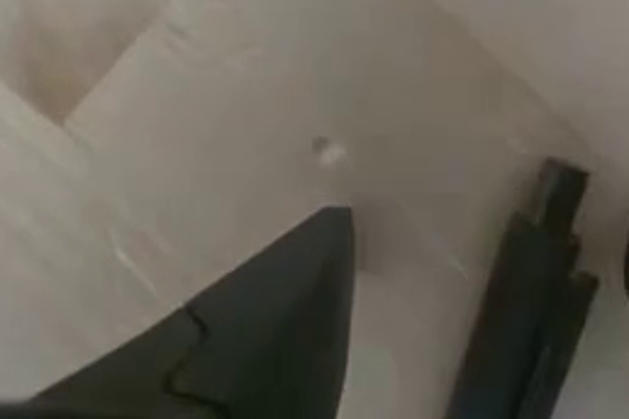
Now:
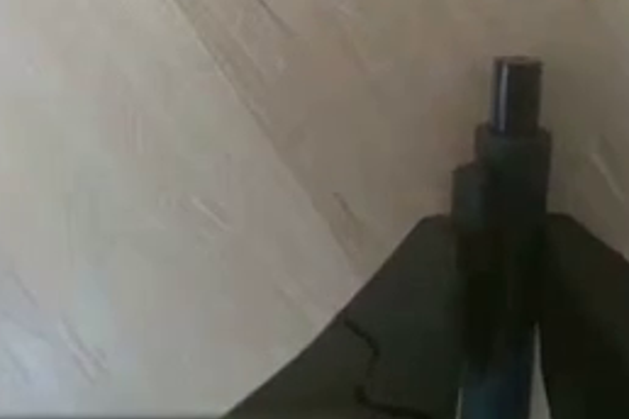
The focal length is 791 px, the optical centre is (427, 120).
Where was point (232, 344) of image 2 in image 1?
out of view
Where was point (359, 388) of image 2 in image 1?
on the gripper
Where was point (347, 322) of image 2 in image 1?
on the gripper
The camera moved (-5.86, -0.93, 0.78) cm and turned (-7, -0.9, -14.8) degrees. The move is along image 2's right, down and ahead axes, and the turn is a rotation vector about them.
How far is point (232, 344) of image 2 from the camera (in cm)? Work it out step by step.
In image 1: out of view, so can't triangulate
Estimated depth ≈ 10.2 cm
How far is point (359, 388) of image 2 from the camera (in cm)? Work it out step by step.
In image 1: it moves with the camera, so can't triangulate
Estimated depth ≈ 5.9 cm
